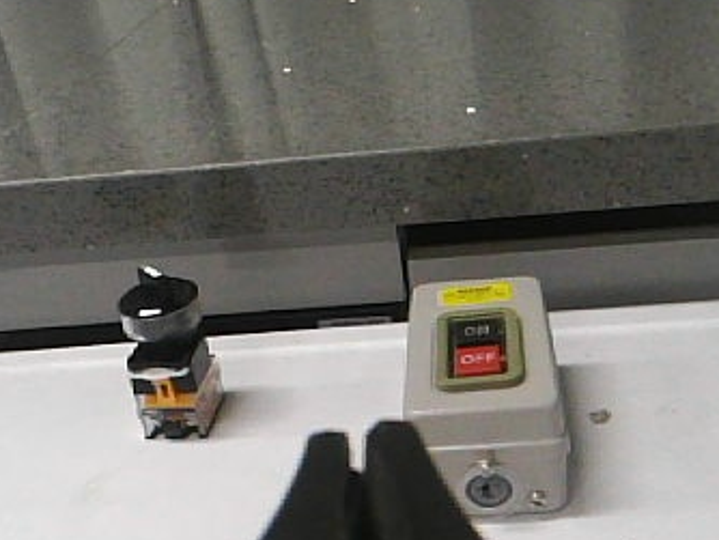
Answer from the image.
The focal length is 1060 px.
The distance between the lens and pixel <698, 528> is 382 millimeters.
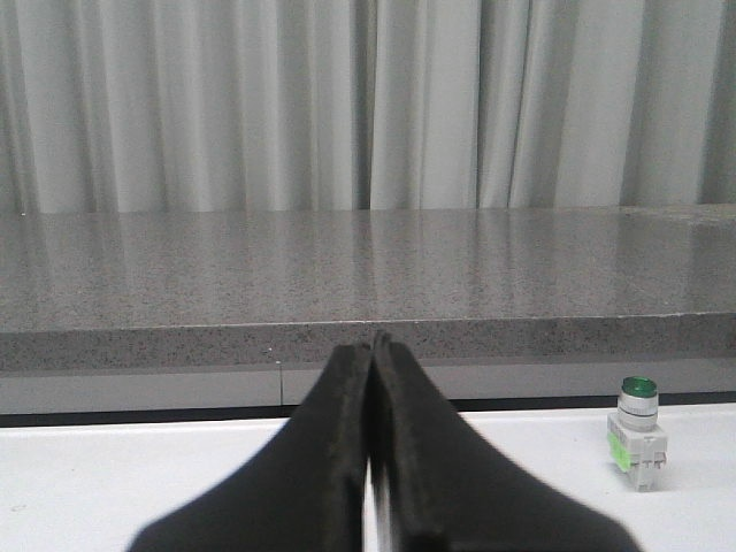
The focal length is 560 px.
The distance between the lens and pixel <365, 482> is 90 millimeters.
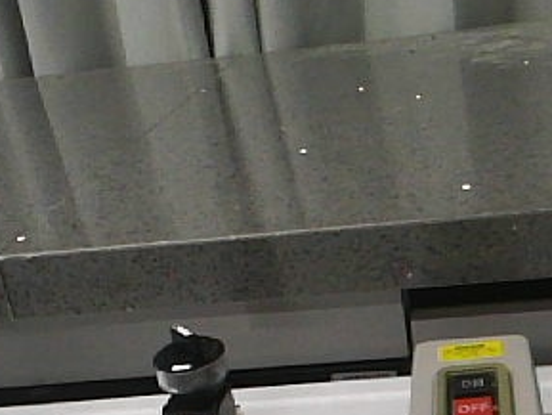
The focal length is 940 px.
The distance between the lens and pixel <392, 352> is 534 millimeters.
